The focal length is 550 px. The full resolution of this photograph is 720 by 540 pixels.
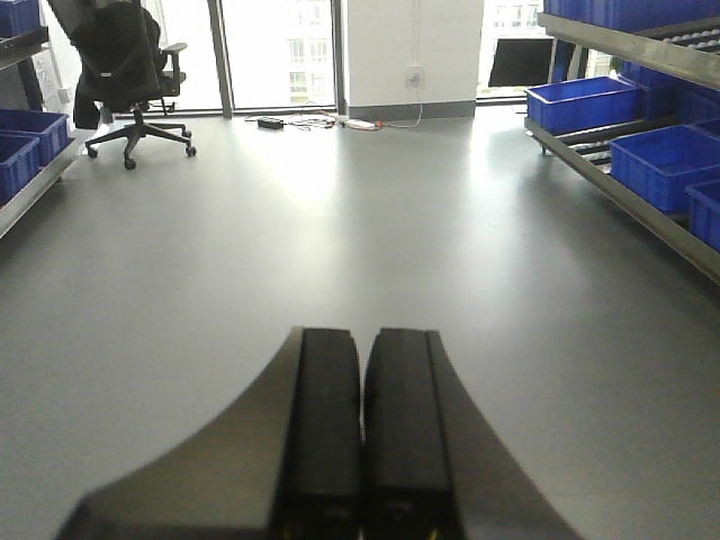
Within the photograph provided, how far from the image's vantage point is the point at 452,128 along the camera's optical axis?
3.52m

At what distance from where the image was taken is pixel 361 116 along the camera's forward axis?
376.0cm

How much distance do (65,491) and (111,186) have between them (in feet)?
6.16

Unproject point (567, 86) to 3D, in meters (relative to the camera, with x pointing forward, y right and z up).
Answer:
(2.866, 1.141, 0.821)

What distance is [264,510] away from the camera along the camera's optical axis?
66 mm

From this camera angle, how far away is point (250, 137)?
350.2 cm

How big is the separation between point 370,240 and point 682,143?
123.9cm

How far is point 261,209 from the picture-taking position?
8.307 ft

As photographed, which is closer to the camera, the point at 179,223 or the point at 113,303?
the point at 113,303

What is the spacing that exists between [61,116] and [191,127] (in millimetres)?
1142

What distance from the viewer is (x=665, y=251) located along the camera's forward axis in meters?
2.10

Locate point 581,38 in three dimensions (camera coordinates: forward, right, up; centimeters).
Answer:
(239.1, 100.8, 88.5)

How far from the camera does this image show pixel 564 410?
1.42 metres

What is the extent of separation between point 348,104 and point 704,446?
9.586 ft

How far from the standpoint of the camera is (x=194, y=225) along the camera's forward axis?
94.59 inches

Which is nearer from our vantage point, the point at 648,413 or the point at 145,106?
the point at 648,413

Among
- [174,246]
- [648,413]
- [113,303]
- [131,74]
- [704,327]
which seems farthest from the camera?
[131,74]

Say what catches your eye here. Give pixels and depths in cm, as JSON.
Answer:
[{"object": "shelf", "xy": [631, 201], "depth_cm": 205.7}]
